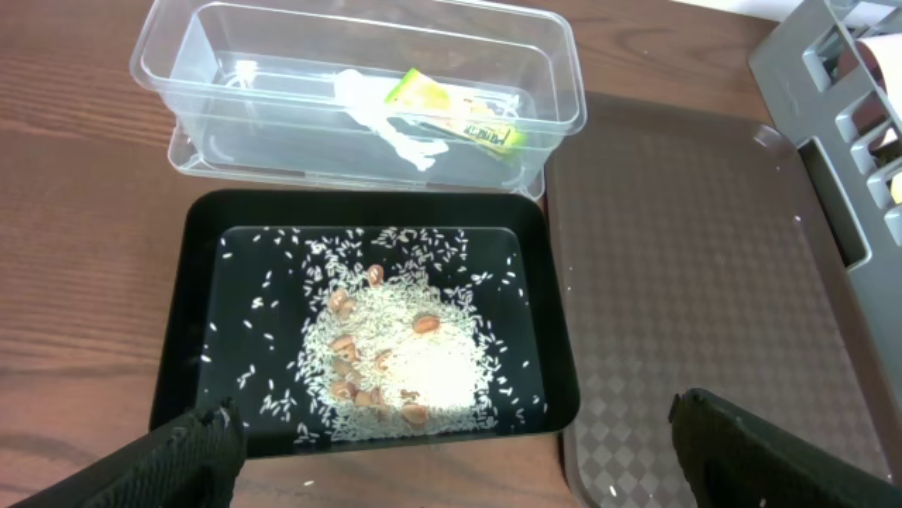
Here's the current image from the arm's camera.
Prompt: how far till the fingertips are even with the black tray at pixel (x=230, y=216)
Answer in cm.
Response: 26.3 centimeters from the fingertips.

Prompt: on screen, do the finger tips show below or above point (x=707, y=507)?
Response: In the picture, the finger tips are above point (x=707, y=507).

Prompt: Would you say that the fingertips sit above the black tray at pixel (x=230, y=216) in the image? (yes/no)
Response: No.

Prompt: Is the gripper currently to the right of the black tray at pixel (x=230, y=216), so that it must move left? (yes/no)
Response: yes

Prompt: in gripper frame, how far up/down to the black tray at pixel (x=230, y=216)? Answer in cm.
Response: It's 5.8 centimeters down in the gripper's frame.

